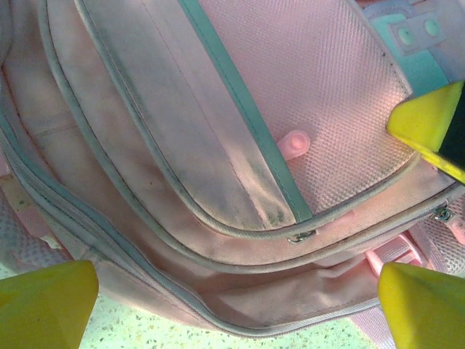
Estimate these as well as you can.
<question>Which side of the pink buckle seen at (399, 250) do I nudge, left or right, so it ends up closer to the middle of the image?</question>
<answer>right</answer>
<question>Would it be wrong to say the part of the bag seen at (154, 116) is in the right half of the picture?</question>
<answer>yes</answer>
